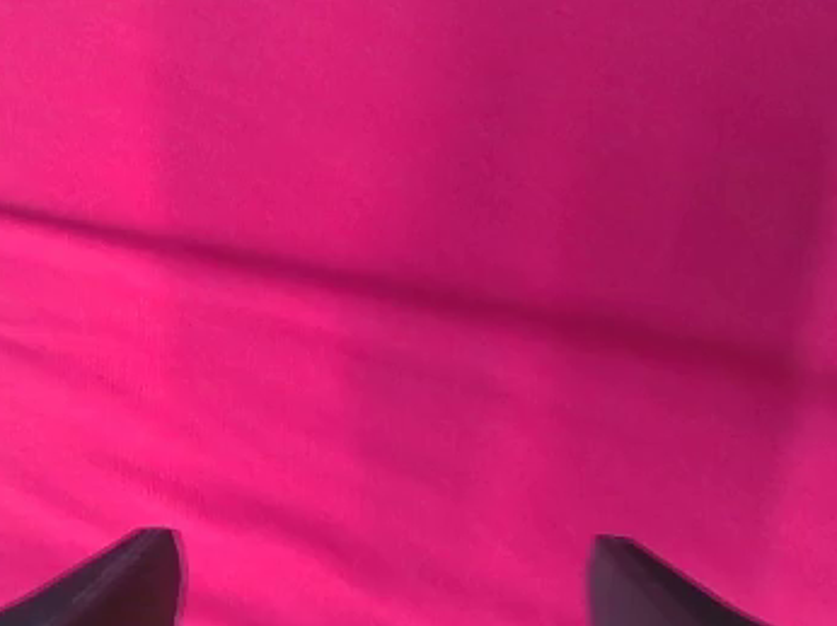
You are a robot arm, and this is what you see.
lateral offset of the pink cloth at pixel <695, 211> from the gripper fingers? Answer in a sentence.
Measured sideways from the fingers, the position of the pink cloth at pixel <695, 211> is 5.5 centimetres to the right.

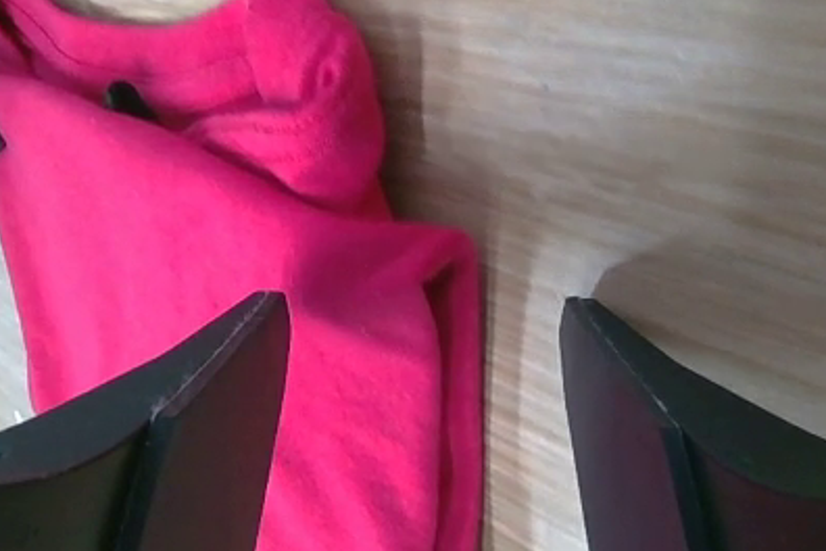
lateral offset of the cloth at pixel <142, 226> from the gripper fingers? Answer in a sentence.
Measured sideways from the fingers, the position of the cloth at pixel <142, 226> is 7.1 centimetres to the left.

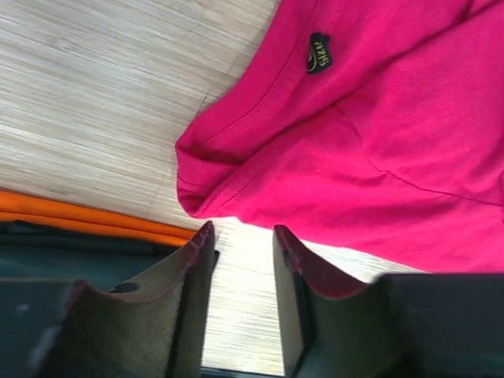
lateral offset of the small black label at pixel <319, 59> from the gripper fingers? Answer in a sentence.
Measured sideways from the fingers, the position of the small black label at pixel <319, 59> is 3.0 centimetres to the right.

